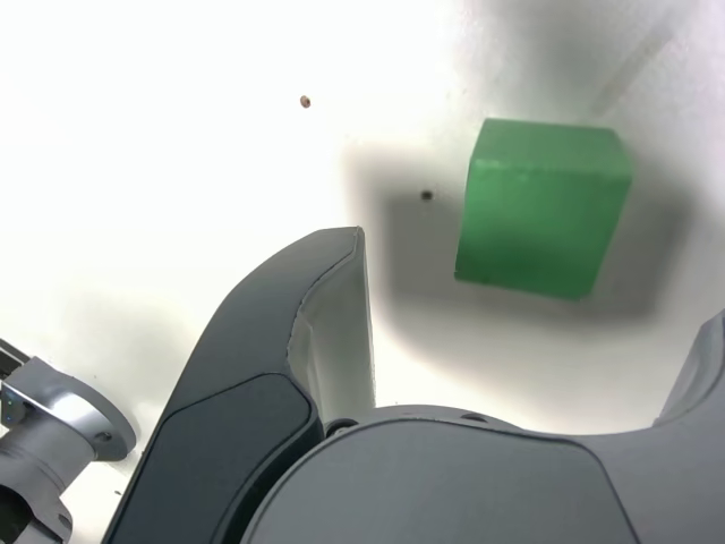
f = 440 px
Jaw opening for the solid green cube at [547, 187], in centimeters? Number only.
4.0
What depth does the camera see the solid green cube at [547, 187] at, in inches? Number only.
4.6
